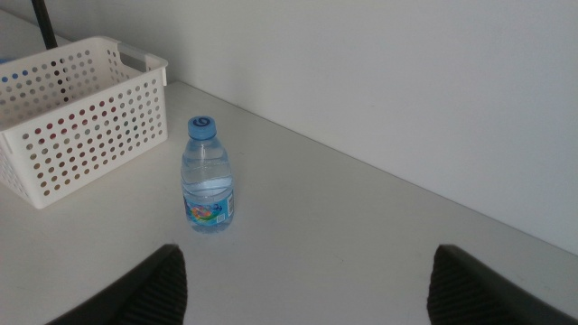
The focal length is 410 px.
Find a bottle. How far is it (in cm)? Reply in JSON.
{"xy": [205, 167], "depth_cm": 49.6}
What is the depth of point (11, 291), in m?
0.477
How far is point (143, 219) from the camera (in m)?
0.576
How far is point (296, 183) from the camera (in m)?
0.652
